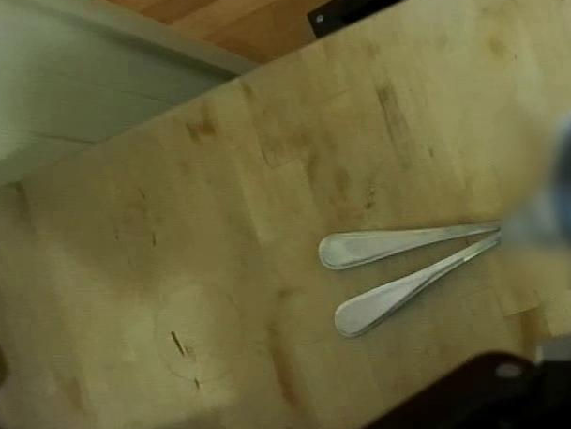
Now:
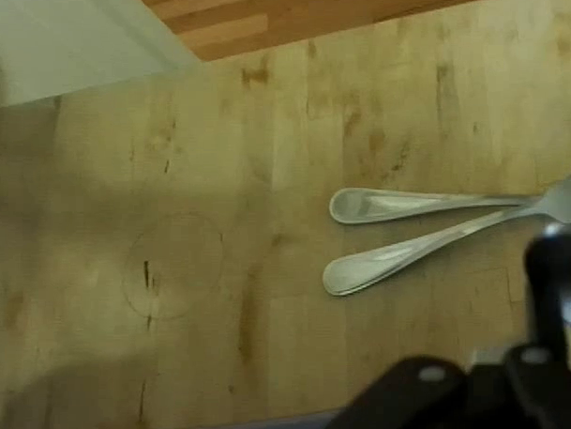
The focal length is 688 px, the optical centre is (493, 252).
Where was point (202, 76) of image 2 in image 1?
[150, 137]
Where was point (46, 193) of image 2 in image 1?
[53, 283]
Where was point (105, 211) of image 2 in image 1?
[115, 291]
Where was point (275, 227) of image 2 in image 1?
[276, 281]
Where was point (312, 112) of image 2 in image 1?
[271, 159]
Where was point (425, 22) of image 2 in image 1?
[351, 40]
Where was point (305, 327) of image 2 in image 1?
[333, 367]
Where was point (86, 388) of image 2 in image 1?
out of view
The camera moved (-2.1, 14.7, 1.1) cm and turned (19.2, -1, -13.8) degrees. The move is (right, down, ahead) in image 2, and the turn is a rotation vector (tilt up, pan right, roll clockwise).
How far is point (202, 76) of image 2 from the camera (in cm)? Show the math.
Same point in image 1: (150, 137)
Lens distortion: small
Corrected for the turn = (150, 137) rotated by (-19.2, 1, 13.8) degrees = (180, 292)
Shift in y = 292 - 76 = 216 px
Pixels from centre = 292 - 252 = 40 px
Depth = (focal length × move down - pixels from centre × move ahead) / shift = (688 × 14.7 - 40 × 1.1) / 216 = (10113.6 - 44) / 216 = 10069.6 / 216 = 46.6 cm
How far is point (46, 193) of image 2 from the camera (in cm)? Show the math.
Same point in image 1: (53, 283)
Lens distortion: small
Corrected for the turn = (53, 283) rotated by (-19.2, 1, 13.8) degrees = (27, 409)
Shift in y = 409 - 193 = 216 px
Pixels from centre = 409 - 252 = 157 px
Depth = (focal length × move down - pixels from centre × move ahead) / shift = (688 × 14.7 - 157 × 1.1) / 216 = (10113.6 - 172.7) / 216 = 9940.9 / 216 = 46.0 cm
